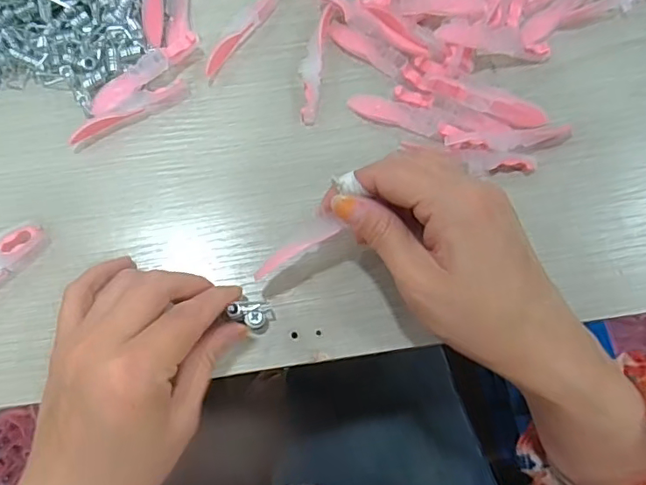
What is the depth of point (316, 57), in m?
0.319
